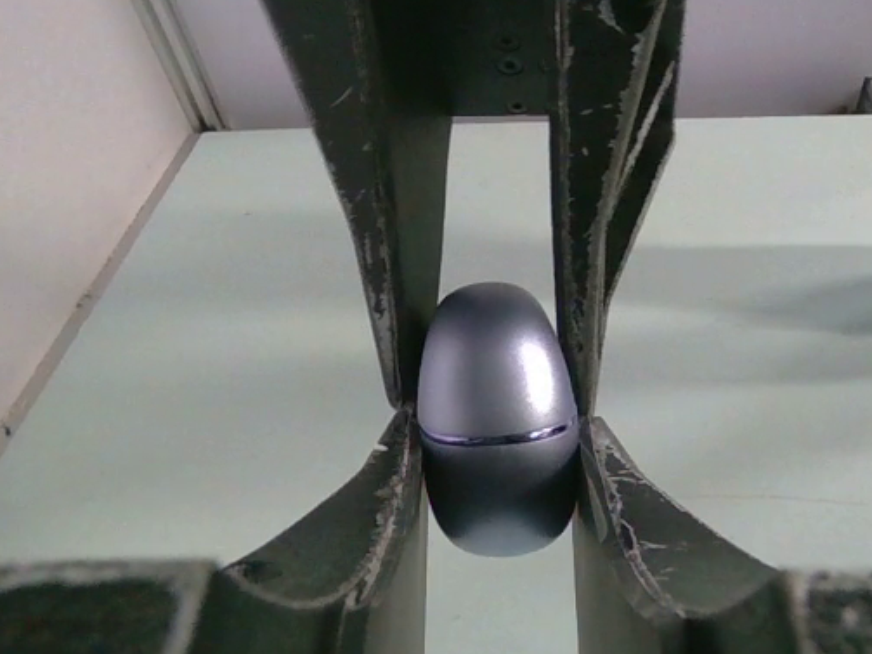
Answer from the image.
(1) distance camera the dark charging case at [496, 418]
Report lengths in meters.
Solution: 0.130
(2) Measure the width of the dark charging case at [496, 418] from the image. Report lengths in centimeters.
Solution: 2.9
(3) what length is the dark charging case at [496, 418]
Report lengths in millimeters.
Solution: 51
